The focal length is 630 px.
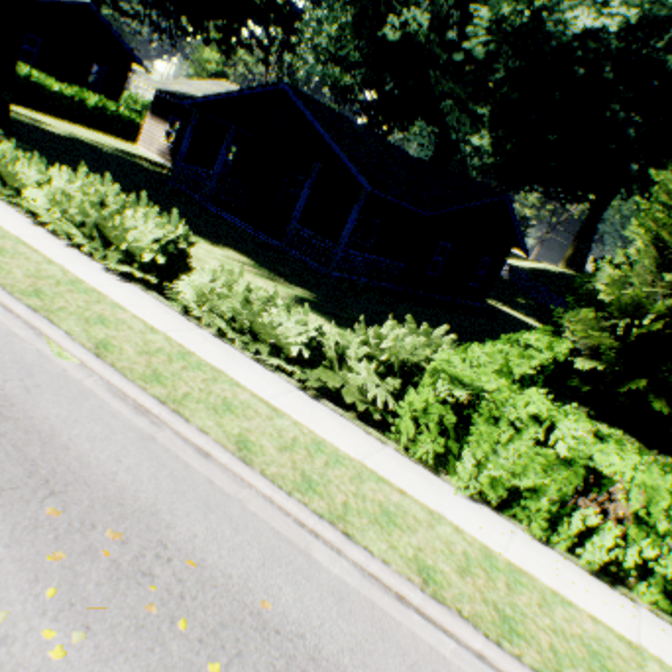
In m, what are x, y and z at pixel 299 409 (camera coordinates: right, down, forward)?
(-0.59, 1.15, 9.86)

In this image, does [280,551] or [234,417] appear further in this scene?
[234,417]

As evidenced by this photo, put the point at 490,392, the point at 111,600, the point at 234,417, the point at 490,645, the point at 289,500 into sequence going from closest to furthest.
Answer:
the point at 111,600
the point at 490,645
the point at 289,500
the point at 234,417
the point at 490,392

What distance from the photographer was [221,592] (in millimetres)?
5479

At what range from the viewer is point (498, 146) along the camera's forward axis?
37010 millimetres

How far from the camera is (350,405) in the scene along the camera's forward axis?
37.2 ft

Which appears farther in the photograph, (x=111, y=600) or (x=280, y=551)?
(x=280, y=551)

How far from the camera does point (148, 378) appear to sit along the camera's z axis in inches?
337

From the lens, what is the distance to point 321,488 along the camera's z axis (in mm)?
7778

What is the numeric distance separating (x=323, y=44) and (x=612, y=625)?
143 feet

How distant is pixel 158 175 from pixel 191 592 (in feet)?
90.2

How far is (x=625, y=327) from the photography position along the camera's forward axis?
710 inches

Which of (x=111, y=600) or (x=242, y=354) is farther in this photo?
(x=242, y=354)

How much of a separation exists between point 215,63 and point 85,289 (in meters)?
73.9

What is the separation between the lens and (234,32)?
18.1m

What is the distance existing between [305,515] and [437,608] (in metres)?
1.67

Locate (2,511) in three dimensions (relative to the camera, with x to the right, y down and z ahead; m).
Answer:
(-2.81, 1.48, 5.22)

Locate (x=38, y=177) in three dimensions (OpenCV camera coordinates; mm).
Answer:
(-6766, -3584, 13982)

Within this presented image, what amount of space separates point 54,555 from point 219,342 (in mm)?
6354

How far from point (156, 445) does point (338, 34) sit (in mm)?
39486

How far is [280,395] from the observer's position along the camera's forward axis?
33.0 ft

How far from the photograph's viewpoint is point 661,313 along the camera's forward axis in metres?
18.1

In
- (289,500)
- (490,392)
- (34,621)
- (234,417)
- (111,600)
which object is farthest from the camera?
(490,392)
